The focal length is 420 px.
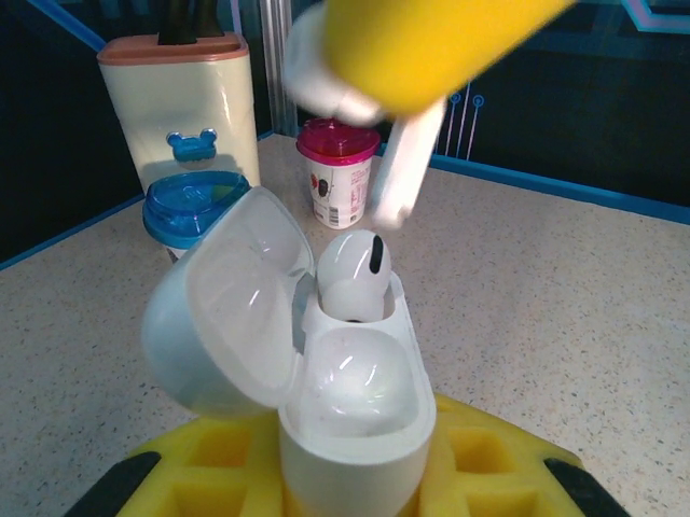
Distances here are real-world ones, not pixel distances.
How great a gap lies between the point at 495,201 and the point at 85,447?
1.695ft

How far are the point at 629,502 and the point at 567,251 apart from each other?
0.28 metres

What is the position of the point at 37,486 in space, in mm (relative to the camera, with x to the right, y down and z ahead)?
(-195, 145, 264)

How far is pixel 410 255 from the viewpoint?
46.5 centimetres

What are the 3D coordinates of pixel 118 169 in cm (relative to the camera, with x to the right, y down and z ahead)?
(-31.2, -12.1, 57.3)

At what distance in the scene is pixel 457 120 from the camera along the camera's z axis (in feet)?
2.20

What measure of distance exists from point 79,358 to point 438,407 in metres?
0.37

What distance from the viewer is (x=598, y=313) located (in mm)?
389

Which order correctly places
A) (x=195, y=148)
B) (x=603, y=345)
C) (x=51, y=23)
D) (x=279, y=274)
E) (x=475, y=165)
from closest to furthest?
(x=279, y=274) → (x=603, y=345) → (x=195, y=148) → (x=51, y=23) → (x=475, y=165)

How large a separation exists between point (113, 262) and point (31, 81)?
0.714ft

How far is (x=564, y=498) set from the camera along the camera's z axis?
0.05 meters

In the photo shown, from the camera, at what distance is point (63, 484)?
0.870 ft

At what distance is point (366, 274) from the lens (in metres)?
0.08

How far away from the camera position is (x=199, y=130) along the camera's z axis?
399 millimetres

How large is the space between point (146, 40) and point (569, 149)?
1.857ft

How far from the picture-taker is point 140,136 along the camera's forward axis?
388mm

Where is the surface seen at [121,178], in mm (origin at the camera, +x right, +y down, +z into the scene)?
(-311, -111, 580)

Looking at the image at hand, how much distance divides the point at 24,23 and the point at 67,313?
1.019 ft

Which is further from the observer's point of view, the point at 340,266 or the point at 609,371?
the point at 609,371

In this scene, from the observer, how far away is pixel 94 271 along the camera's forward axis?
442mm

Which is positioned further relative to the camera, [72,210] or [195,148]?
[72,210]

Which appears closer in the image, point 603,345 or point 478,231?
point 603,345

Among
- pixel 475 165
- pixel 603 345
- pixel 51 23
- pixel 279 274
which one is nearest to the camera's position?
pixel 279 274
